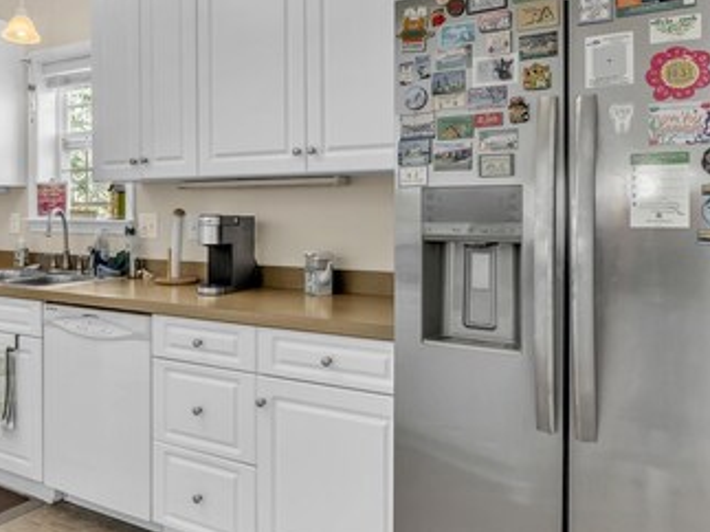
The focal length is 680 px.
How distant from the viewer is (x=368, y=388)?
82.5 inches

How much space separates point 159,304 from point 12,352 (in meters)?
0.92

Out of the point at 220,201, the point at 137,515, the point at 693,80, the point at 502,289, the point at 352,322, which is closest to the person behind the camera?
the point at 693,80

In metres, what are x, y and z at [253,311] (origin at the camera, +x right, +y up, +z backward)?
(-0.35, -0.15, -2.28)

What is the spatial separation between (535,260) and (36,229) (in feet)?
10.2

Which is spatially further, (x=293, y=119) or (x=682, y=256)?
(x=293, y=119)

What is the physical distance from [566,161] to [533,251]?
22cm

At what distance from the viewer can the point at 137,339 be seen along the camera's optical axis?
8.16ft

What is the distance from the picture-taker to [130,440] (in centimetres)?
254

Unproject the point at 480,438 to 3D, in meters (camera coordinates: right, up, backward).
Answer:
(0.29, -0.41, -1.76)

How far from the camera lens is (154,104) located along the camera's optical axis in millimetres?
2779

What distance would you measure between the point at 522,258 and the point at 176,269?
1.81m

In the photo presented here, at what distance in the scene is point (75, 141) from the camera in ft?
12.0

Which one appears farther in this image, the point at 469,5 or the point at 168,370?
the point at 168,370

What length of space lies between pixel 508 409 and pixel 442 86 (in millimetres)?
813

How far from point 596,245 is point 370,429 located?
35.0 inches

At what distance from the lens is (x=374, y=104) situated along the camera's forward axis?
232 centimetres

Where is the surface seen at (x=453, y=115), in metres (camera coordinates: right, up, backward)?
(0.24, 0.39, -1.74)

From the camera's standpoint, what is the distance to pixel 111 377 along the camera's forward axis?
8.41ft

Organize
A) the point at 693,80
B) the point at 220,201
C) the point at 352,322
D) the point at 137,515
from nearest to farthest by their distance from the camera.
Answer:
the point at 693,80 → the point at 352,322 → the point at 137,515 → the point at 220,201

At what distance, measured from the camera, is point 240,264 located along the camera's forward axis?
284 cm

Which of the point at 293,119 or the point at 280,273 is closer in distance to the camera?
the point at 293,119

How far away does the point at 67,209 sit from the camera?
365 centimetres
